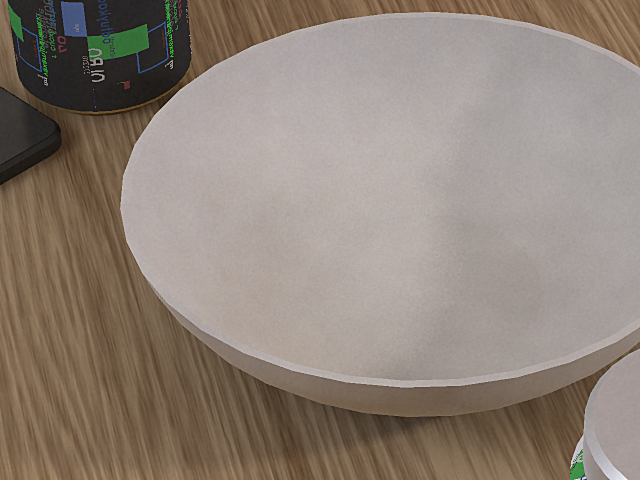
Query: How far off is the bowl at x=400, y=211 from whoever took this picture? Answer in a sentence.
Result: It's about 87.4 centimetres away.
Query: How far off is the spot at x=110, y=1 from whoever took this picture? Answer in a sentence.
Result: It's about 89.5 centimetres away.
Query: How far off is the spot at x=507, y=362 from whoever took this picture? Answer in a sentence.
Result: It's about 81.2 centimetres away.
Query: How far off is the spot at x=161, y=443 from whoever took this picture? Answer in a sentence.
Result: It's about 79.6 centimetres away.
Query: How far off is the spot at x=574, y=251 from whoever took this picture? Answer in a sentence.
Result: It's about 85.1 centimetres away.
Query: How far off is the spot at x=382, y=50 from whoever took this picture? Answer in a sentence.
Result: It's about 88.9 centimetres away.
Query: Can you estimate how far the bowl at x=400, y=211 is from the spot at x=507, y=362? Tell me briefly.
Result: ~8.6 centimetres
